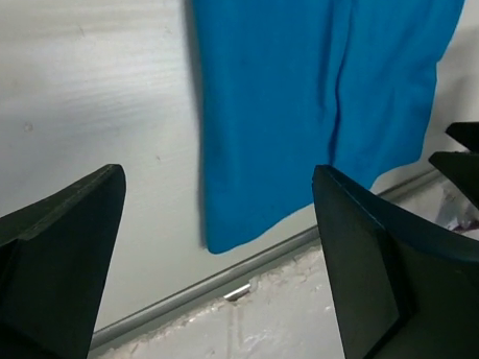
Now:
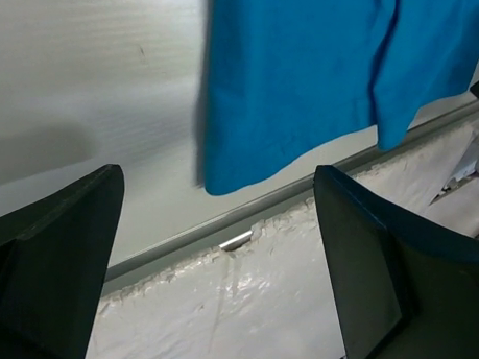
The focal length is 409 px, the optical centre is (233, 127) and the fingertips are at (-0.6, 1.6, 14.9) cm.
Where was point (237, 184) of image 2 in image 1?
[232, 243]
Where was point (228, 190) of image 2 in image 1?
[225, 248]
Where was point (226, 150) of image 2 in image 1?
[220, 219]
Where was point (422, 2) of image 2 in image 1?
[359, 101]
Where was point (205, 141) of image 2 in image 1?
[204, 212]
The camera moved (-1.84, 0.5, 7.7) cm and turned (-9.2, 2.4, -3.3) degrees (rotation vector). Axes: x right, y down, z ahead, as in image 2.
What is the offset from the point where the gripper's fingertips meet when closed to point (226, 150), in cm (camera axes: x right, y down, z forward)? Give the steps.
Match in image 1: (220, 219)
Lens distortion: small
With the camera's turn undone = (220, 219) rotated by (9.2, -2.4, 3.3) degrees = (200, 151)
Parallax in x = 200 - 226 = -26 px
Pixels from centre = 200 - 233 = -33 px
Depth = (focal length × move right - pixels from centre × move ahead) / parallax = (409 × (-1.84) - (-33) × 7.7) / (-26) = (-752.56 - (-254.1)) / (-26) = -498.46 / (-26) = 19.2 cm
Right of the camera = (x - centre x) × depth / focal length = (226 - 233) × 19.2 / 409 = -0.3 cm
Down from the camera = (y - centre y) × depth / focal length = (150 - 127) × 19.2 / 409 = 1.1 cm
From the fingertips = (right, down, depth) - fingertips = (-0.3, 1.1, 19.2) - (-0.6, 1.6, 14.9) = (0.3, -0.5, 4.3) cm
If I closed now, would that point be between the fingertips? no
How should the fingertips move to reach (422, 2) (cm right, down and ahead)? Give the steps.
Match in image 1: (359, 101)
Lens distortion: small
With the camera's turn undone = (359, 101) rotated by (9.2, -2.4, 3.3) degrees = (346, 42)
Parallax in x = 346 - 422 = -76 px
Pixels from centre = 346 - 233 = 113 px
Depth = (focal length × move right - pixels from centre × move ahead) / parallax = (409 × (-1.84) - 113 × 7.7) / (-76) = (-752.56 - 870.1) / (-76) = -1622.66 / (-76) = 21.4 cm
Right of the camera = (x - centre x) × depth / focal length = (422 - 233) × 21.4 / 409 = 9.9 cm
Down from the camera = (y - centre y) × depth / focal length = (2 - 127) × 21.4 / 409 = -6.5 cm
From the fingertips = (right, down, depth) - fingertips = (9.9, -6.5, 21.4) - (-0.6, 1.6, 14.9) = (10.5, -8.1, 6.5) cm
If I closed now, would that point be between the fingertips? no
